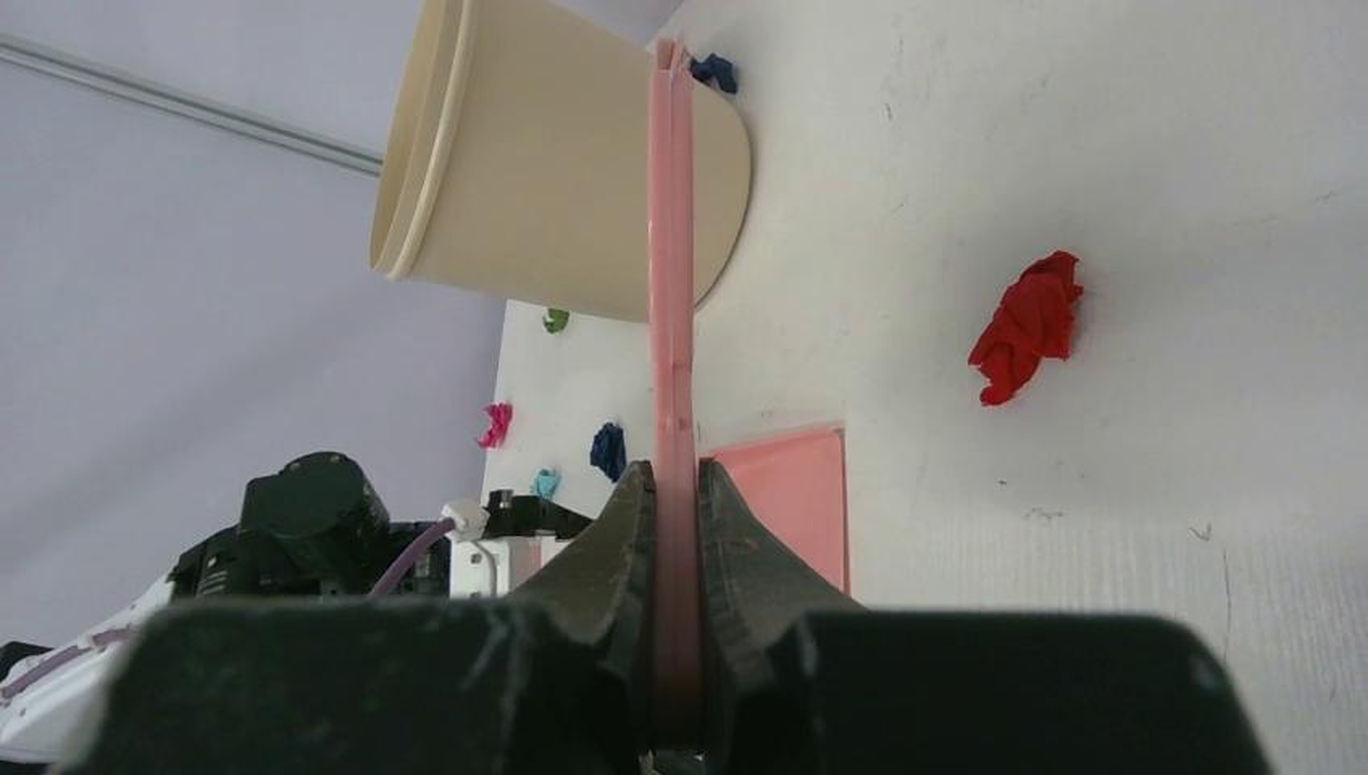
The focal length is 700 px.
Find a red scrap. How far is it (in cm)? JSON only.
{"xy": [1028, 331], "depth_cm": 29.9}
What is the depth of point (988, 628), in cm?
3.3
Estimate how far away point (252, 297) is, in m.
1.00
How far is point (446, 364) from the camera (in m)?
1.12
